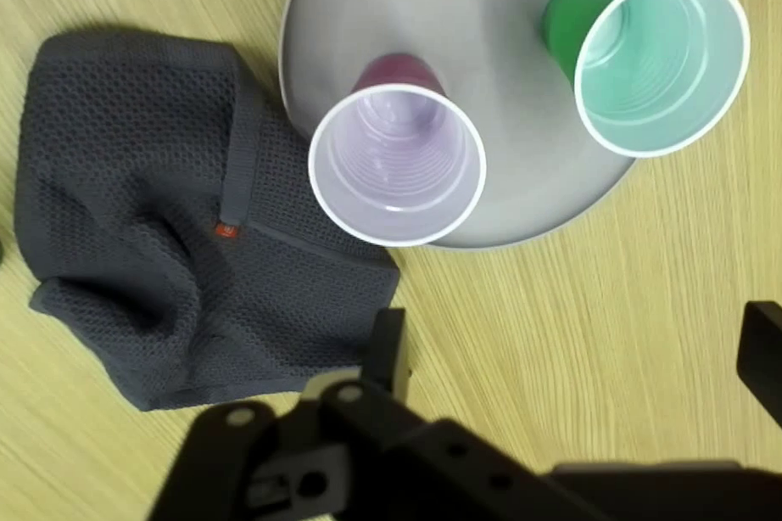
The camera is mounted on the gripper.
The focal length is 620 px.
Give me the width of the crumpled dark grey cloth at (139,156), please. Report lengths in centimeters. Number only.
30.7
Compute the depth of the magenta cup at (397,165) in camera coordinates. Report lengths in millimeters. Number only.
425
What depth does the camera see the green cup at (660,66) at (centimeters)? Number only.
37.1
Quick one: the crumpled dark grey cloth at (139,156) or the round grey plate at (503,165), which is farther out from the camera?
round grey plate
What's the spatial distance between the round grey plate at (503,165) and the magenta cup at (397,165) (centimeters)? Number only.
8.2
